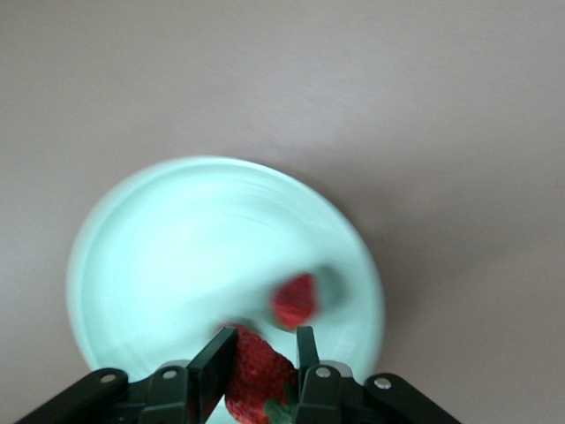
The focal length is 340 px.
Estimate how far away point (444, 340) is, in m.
0.230
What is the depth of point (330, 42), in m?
0.206
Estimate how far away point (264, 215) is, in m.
0.220
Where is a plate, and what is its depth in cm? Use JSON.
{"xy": [185, 251], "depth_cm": 22.9}
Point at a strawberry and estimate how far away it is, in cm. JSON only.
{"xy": [293, 302], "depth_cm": 21.0}
